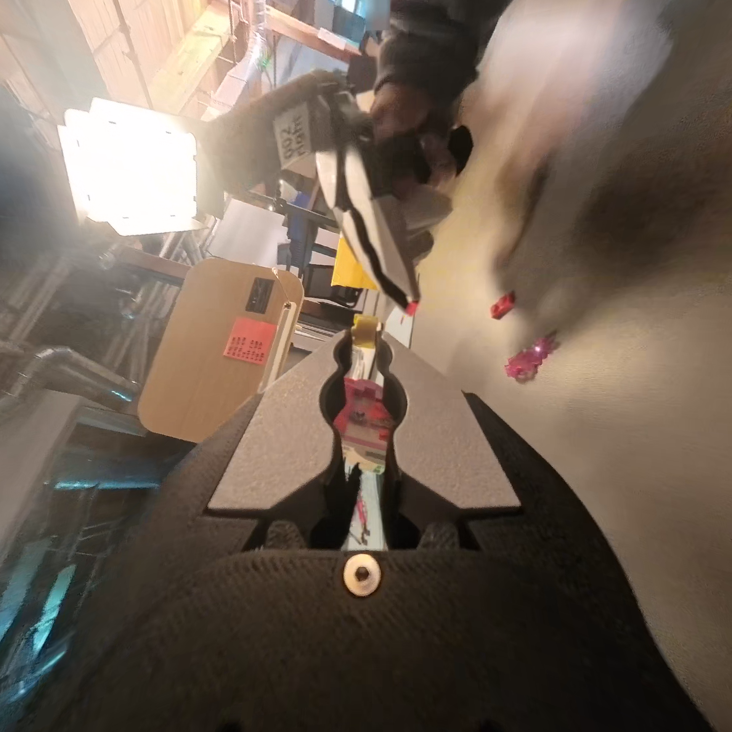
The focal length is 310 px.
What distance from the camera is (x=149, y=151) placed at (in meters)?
0.723

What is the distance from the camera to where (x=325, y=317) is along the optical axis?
3.174m

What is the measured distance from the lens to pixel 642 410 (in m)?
0.099

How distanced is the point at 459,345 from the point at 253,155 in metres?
0.202

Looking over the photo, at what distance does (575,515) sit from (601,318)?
9.2cm

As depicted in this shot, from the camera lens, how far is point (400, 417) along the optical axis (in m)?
0.098

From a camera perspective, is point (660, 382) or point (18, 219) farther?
point (18, 219)

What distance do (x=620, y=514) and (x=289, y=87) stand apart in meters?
0.299

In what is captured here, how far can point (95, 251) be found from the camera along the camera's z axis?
2.572 metres

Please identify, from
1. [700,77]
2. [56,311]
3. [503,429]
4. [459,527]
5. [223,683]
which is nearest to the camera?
[223,683]

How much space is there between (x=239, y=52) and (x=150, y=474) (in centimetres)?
664.8

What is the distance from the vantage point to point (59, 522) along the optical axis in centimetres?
320.4

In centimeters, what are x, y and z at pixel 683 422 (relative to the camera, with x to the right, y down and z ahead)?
(9.0, 1.6, 8.7)

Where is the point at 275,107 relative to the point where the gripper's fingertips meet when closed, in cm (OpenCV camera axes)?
(-6.2, -16.1, 5.7)

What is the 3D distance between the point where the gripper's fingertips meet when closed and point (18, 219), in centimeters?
350.7

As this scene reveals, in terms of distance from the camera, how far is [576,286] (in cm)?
13.8

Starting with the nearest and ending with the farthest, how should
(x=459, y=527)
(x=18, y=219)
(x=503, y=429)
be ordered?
(x=459, y=527) < (x=503, y=429) < (x=18, y=219)

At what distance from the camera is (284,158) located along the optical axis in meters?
0.237

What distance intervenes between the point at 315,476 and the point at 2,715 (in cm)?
573.1

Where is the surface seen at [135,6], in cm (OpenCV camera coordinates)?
(-237.3, -369.8, 315.7)

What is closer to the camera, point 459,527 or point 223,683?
point 223,683

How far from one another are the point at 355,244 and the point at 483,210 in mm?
112

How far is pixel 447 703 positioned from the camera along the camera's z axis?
0.038 meters

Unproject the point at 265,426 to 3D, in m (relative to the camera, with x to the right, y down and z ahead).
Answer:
(-0.027, 0.016, 0.083)

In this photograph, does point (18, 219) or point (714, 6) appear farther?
point (18, 219)

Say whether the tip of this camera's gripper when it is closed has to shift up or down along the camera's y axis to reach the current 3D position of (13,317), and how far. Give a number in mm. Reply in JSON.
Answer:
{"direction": "up", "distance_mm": 361}

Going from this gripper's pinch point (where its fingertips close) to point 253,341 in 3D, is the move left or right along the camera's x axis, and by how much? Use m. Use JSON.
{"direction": "left", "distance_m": 0.205}
